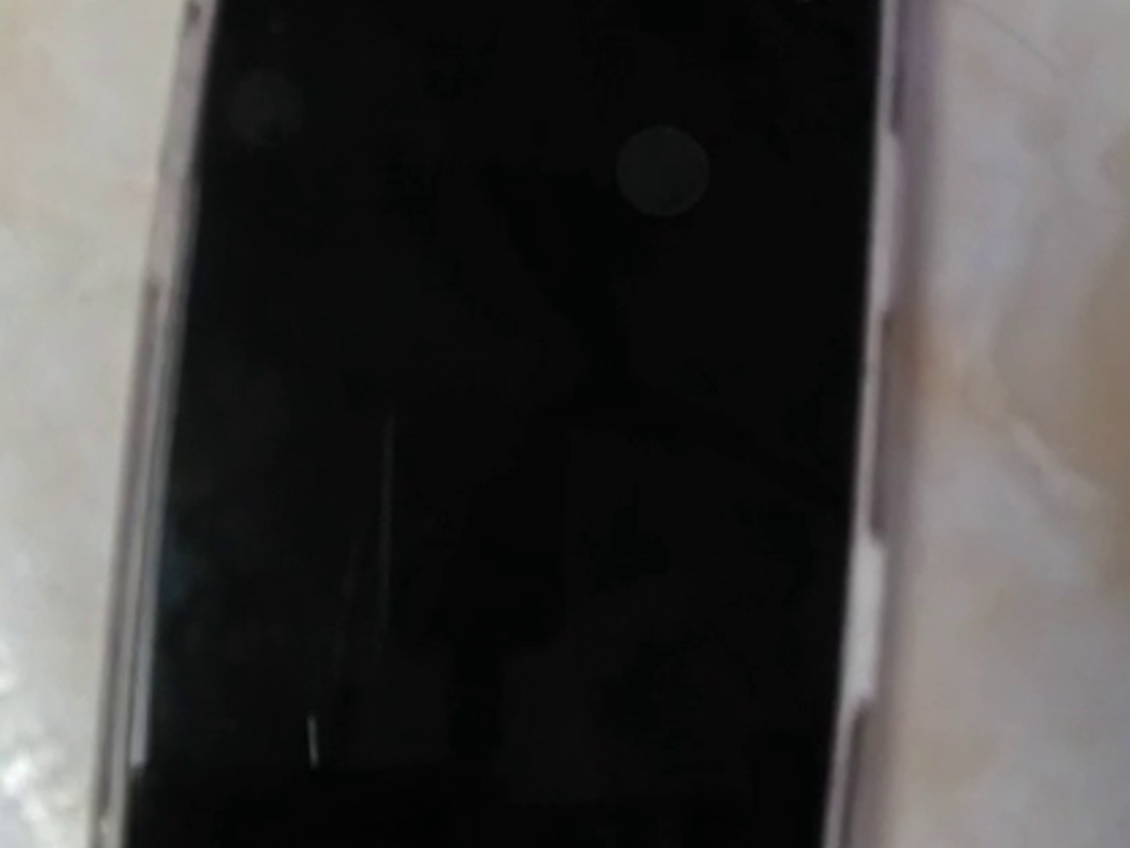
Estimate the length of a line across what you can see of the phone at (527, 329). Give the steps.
Physical size ≈ 7.7 cm
Edges: (146, 297), (882, 360)
Size in pixels = √((882 − 146)² + (360 − 297)²) = 739 px
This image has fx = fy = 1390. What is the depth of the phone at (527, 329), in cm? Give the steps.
Distance = focal length × physical size / size in pixels = 1390 × 7.7 / 739 = 14.5 cm
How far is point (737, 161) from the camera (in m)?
0.142
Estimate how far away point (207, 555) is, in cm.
13.3
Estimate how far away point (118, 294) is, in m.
0.143
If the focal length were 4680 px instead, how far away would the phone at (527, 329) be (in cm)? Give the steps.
Distance = focal length × physical size / size in pixels = 4680 × 7.7 / 739 = 48.8 cm
